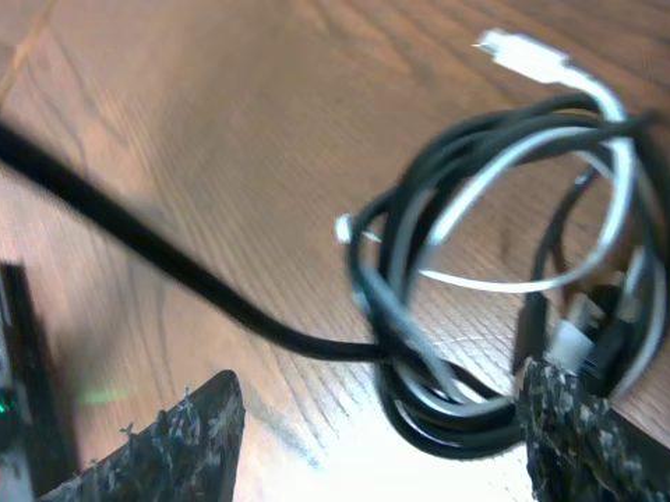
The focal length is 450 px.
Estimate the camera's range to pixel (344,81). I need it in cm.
28.1
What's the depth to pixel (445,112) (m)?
0.230
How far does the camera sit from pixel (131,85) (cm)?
46.9
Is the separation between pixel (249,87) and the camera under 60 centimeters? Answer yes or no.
yes
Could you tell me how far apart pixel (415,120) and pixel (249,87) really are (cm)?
15.6
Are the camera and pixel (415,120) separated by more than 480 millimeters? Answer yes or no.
no
